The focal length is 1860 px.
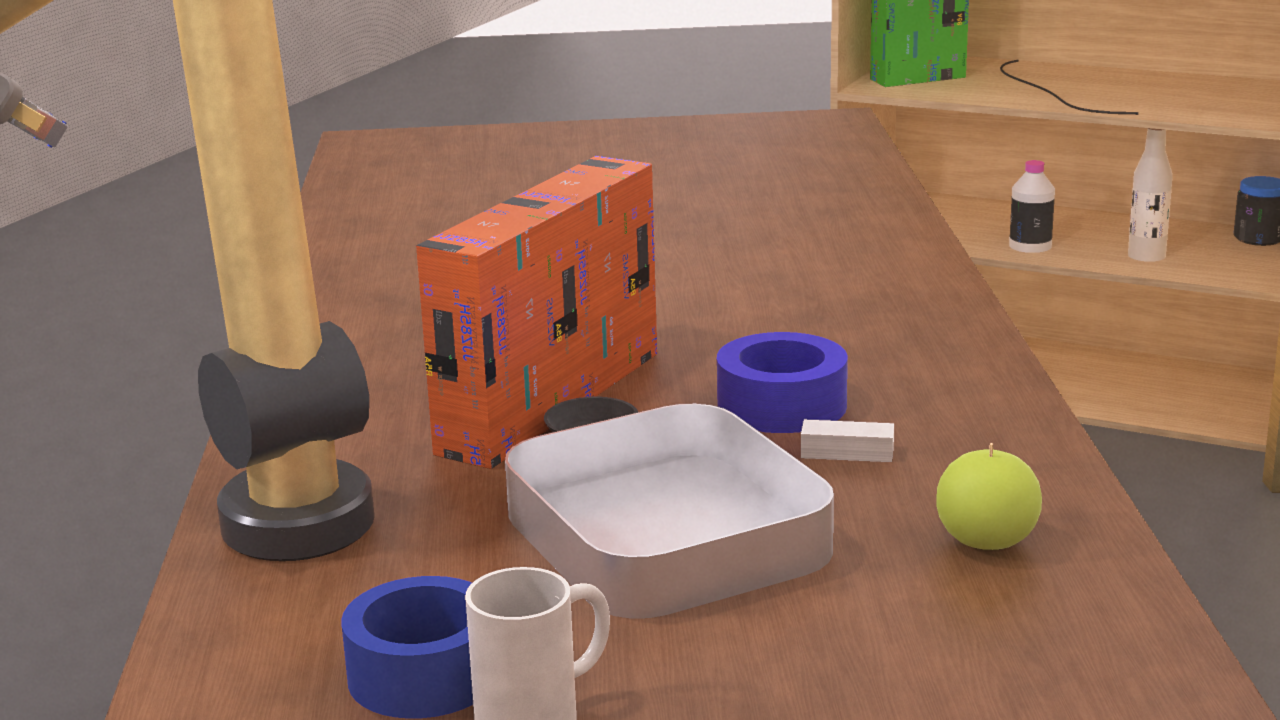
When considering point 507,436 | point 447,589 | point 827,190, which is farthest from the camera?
point 827,190

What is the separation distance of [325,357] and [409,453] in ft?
0.68

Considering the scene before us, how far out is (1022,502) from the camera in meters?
1.37

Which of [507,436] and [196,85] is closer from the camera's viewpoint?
[196,85]

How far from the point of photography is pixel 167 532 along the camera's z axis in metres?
2.81

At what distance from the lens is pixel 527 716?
3.841ft

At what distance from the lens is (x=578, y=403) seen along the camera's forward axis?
163.3 centimetres

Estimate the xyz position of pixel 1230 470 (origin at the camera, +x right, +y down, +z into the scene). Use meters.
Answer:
(0.919, 0.172, 2.894)

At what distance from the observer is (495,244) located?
4.949 feet

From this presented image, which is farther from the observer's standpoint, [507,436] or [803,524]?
[507,436]

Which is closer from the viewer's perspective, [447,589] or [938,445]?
[447,589]

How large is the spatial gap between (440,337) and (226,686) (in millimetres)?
383

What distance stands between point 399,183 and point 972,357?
0.86 m

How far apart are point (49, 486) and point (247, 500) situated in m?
1.65

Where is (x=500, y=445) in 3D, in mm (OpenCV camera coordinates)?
(-117, 72, 1564)

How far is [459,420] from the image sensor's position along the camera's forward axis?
155.7 cm

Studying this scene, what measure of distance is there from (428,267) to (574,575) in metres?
0.30

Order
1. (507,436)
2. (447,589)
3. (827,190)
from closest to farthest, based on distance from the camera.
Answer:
(447,589)
(507,436)
(827,190)

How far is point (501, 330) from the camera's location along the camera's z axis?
1.53 metres

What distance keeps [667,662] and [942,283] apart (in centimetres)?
78.1

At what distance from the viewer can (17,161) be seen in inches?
166.03

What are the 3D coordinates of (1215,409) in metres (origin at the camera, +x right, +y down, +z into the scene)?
(0.952, 0.082, 3.075)

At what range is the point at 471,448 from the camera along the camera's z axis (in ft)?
5.12
